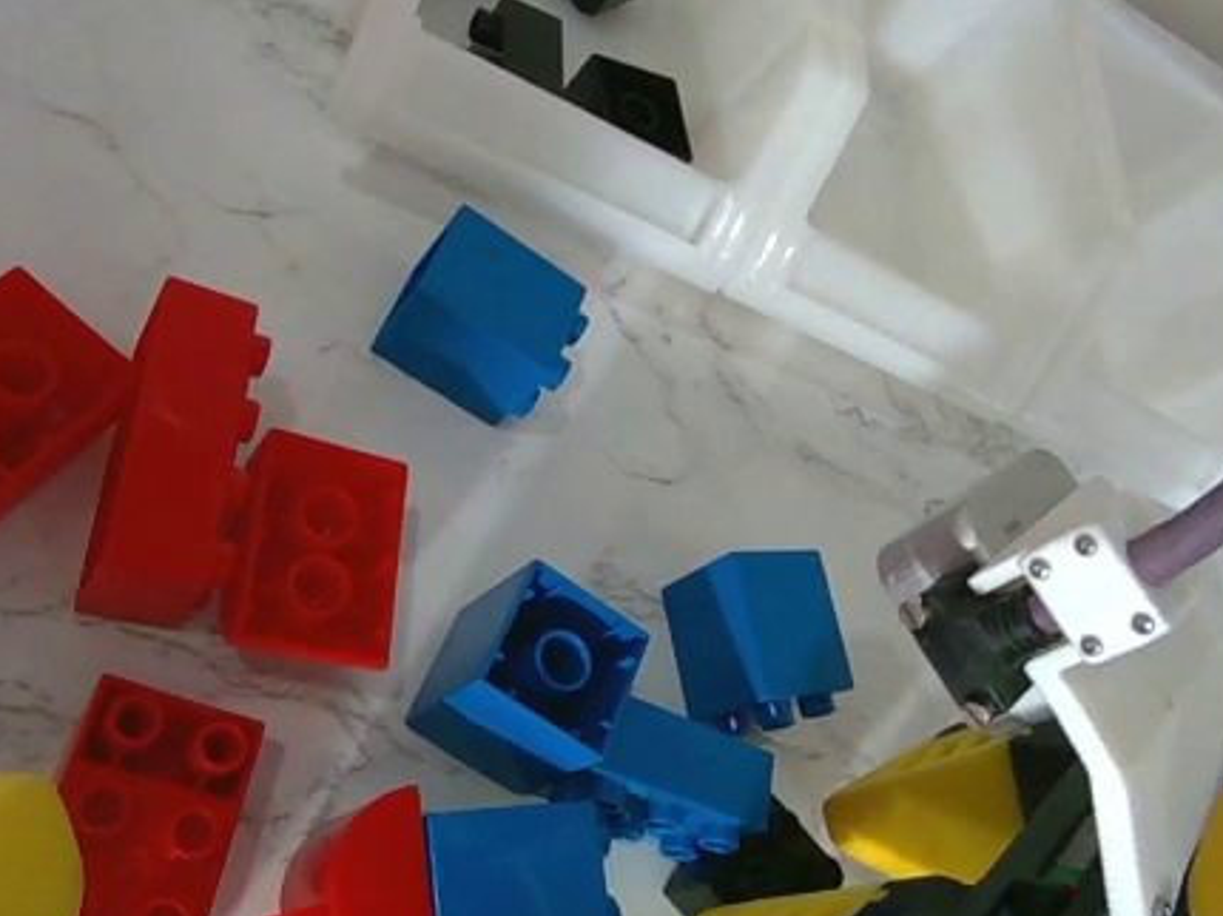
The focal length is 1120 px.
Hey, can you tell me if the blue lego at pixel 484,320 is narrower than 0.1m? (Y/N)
Y

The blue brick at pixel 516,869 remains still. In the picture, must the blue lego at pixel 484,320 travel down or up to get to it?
down

